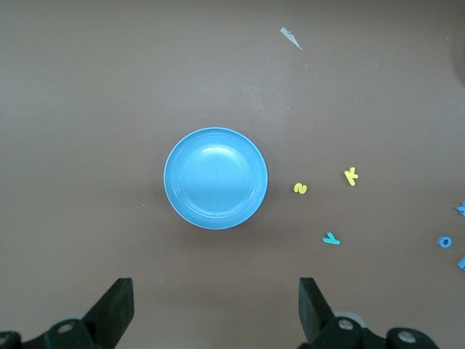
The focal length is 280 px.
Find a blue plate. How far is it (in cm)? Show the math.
Pixel: (215, 169)
Endpoints: (164, 178), (267, 178)
Apparent size = 267 − 164 = 103 px
Real size ≈ 19.6 cm
Depth = focal length × real size / apparent size = 280 × 19.6 / 103 = 53.3 cm
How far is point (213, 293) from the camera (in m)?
0.598
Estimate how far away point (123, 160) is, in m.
0.557
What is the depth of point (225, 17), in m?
0.522
